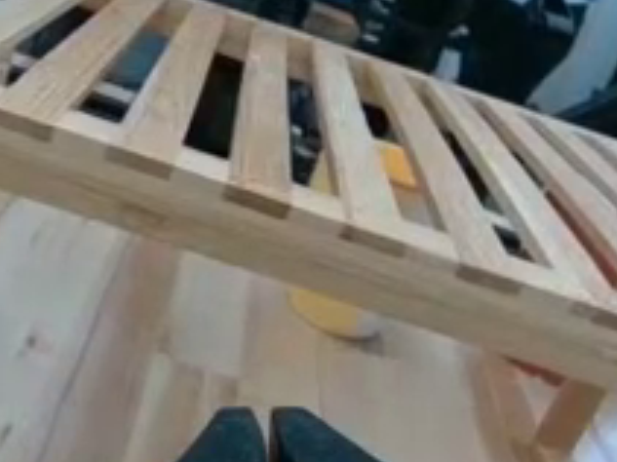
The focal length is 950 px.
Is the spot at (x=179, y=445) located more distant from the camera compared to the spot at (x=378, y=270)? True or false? true
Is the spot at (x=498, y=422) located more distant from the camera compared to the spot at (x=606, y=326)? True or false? true
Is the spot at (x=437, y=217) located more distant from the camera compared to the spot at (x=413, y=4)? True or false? false
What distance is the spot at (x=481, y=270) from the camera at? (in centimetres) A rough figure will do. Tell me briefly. Somewhere near 22 cm.
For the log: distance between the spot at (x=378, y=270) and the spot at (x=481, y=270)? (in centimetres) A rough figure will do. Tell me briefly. About 2 cm.
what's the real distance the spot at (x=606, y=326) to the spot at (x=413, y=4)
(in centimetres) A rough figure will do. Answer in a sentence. It's about 263 cm.
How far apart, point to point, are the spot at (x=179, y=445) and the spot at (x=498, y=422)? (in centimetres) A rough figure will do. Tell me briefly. Somewhere around 22 cm.
